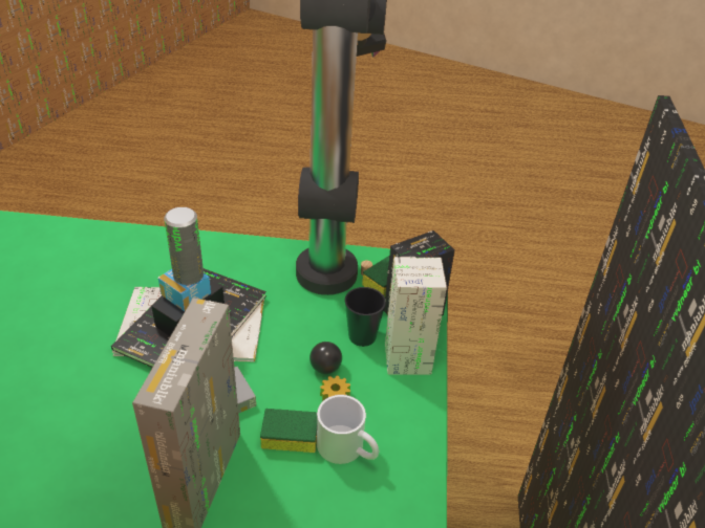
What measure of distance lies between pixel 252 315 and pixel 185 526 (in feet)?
1.443

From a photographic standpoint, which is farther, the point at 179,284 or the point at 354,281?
the point at 354,281

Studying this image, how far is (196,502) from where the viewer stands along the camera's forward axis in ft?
3.266

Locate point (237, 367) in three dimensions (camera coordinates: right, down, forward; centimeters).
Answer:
(-19.5, 17.6, 123.8)

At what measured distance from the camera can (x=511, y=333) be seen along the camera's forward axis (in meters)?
2.584

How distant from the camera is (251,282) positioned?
4.721 feet

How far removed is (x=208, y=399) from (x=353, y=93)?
558 mm

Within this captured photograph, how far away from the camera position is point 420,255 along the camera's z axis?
1.271m

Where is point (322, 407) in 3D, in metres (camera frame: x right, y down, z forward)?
(-0.046, 0.221, 1.126)

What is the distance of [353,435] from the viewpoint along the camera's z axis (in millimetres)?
1093

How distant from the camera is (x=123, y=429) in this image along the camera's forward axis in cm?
116.2

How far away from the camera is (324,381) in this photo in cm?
122.9

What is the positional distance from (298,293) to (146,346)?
0.308 meters

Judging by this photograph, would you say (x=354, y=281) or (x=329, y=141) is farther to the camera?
(x=354, y=281)

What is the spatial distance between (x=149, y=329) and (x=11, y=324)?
0.262m

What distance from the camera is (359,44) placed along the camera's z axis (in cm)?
152.4

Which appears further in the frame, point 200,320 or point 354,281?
point 354,281
